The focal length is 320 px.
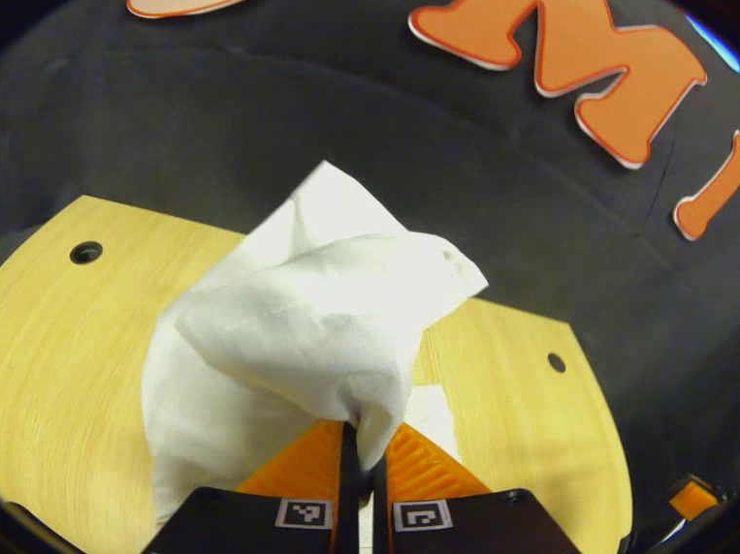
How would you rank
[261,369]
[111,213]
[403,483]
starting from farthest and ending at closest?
[111,213]
[261,369]
[403,483]

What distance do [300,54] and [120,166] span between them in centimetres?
32.1

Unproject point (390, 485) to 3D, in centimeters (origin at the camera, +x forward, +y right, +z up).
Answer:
(8.0, 0.7, -7.7)

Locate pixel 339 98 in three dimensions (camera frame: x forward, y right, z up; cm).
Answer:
(28.0, -3.1, 21.8)

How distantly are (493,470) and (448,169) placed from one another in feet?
1.451

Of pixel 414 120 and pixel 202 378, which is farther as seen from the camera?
pixel 414 120

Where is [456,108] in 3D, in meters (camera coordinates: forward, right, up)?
(0.289, 0.096, 0.213)

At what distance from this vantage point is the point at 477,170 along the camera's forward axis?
1.152ft

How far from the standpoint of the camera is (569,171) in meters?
0.309

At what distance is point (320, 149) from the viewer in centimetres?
33.0

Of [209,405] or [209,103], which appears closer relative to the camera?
[209,405]

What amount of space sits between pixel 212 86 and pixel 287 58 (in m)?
0.093

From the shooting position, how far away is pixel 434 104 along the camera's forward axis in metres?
0.287

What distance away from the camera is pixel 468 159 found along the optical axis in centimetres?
34.1

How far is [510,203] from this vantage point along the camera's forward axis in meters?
0.377

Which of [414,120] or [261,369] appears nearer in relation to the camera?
[261,369]

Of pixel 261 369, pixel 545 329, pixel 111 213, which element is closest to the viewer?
pixel 261 369

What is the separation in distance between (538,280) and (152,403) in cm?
54.1

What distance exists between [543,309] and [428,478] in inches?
21.82

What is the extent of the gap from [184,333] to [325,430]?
0.382ft

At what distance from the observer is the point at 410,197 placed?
38.6 cm

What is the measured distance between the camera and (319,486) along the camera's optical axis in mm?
77

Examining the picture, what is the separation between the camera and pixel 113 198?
1.203 feet
